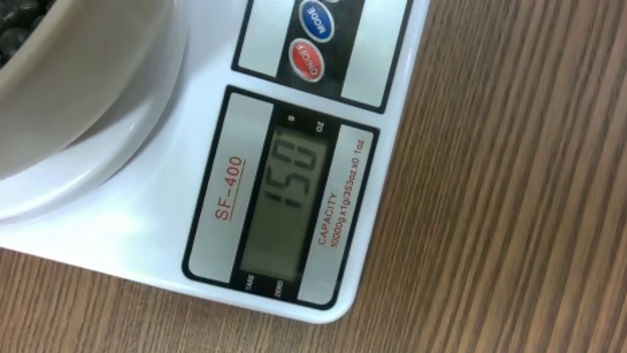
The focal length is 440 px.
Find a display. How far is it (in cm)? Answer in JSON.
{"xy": [283, 208], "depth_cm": 15.3}
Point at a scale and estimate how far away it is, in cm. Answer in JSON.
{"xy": [207, 200], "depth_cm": 15.0}
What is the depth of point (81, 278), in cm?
17.3
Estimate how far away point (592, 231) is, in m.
0.173
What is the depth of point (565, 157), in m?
0.171
